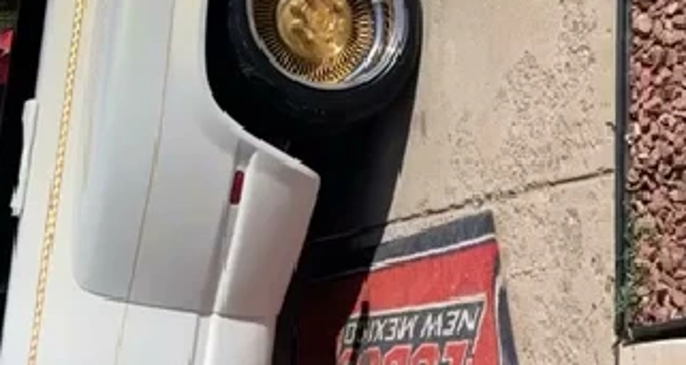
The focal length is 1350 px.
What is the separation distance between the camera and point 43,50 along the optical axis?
4.52m

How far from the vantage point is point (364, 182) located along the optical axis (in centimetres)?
533

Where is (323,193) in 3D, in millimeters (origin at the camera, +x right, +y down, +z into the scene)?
(-81, 44, 5651)

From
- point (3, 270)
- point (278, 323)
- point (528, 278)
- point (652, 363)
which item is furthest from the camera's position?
point (278, 323)

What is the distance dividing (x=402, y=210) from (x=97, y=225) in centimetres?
124

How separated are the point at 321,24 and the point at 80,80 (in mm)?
939

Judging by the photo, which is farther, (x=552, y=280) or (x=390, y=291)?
(x=390, y=291)

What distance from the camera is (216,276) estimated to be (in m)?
4.47

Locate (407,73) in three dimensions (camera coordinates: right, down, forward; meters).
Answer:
(0.23, -0.40, 4.93)

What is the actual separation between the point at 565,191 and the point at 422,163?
3.29 ft

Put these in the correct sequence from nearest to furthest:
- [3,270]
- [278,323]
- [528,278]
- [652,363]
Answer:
[652,363] < [528,278] < [3,270] < [278,323]

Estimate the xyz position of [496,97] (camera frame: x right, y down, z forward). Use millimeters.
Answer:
(503, -280, 4434)

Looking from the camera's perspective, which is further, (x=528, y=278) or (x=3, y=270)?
(x=3, y=270)

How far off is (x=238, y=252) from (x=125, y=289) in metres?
0.41

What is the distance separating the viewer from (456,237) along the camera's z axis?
4.51m

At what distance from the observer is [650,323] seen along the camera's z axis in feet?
11.4

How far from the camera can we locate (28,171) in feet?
14.7

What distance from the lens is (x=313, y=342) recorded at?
215 inches

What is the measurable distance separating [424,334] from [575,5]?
3.96ft

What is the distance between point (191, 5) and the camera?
443 centimetres

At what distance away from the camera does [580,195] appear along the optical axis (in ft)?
12.7

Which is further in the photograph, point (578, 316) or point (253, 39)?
point (253, 39)

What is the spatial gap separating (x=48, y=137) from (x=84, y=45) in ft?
1.07
